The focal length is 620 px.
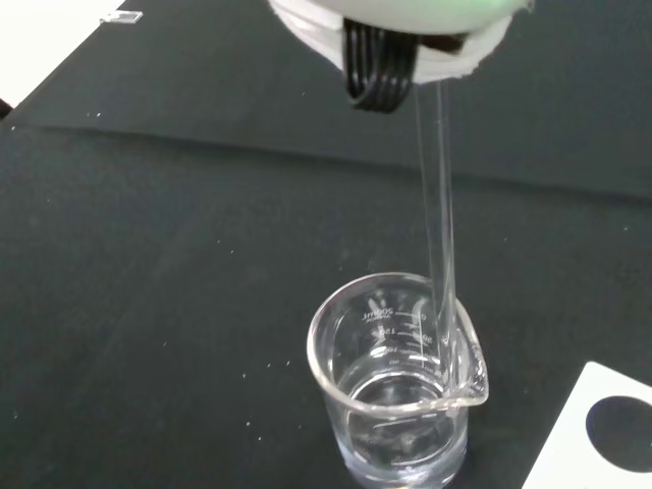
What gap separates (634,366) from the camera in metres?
0.330

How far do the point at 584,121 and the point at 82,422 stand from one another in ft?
1.286

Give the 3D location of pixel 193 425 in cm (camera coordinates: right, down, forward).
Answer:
(-7.5, 9.9, 34.4)

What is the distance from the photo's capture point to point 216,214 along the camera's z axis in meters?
0.451

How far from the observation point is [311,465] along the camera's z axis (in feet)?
1.048

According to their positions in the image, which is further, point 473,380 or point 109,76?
point 109,76

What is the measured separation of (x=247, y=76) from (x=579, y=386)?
42.1 centimetres

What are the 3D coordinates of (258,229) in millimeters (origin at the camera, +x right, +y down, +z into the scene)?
(-50, -11, 435)

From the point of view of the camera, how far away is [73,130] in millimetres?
546

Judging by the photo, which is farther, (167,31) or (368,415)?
(167,31)

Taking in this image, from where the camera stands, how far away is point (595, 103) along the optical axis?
47.1cm

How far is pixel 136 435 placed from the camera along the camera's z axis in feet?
1.131

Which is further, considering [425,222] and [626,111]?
[626,111]

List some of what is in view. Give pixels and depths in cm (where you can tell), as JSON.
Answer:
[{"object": "beaker", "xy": [397, 377]}, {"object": "rod", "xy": [438, 204], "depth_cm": 42.5}]

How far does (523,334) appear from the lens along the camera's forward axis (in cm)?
35.1

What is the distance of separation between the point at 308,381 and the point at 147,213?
0.194m

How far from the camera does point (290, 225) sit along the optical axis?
1.422ft

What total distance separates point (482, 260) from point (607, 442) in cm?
17.7
